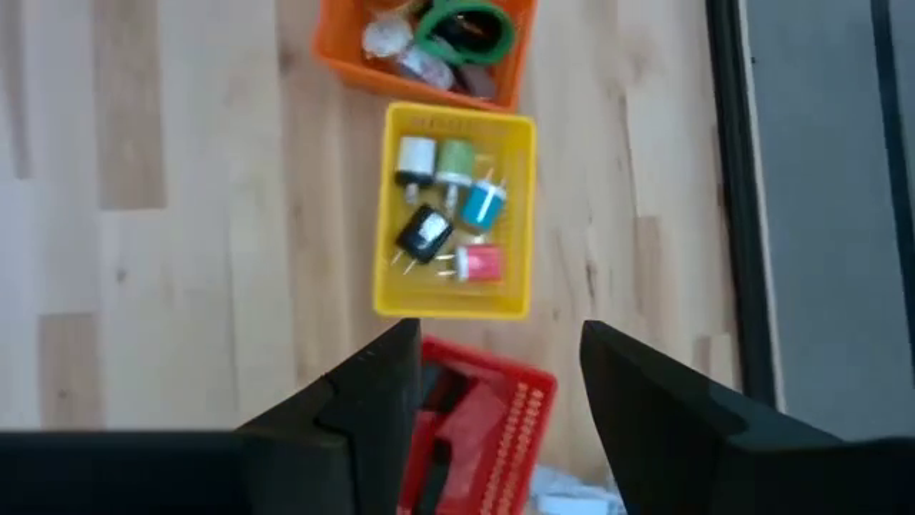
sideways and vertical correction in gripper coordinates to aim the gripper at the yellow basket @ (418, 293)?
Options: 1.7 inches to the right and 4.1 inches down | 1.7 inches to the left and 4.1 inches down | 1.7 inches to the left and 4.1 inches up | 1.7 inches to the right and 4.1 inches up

1.7 inches to the left and 4.1 inches down

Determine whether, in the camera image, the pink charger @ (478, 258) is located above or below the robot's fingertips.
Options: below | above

above

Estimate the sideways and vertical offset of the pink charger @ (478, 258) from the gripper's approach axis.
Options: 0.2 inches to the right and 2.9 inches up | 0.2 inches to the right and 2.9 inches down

0.2 inches to the right and 2.9 inches down

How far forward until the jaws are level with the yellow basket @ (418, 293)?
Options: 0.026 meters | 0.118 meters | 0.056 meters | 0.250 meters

0.250 meters

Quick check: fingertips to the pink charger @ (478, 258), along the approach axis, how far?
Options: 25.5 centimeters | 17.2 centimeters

25.5 centimeters

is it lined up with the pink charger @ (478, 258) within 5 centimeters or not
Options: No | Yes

No

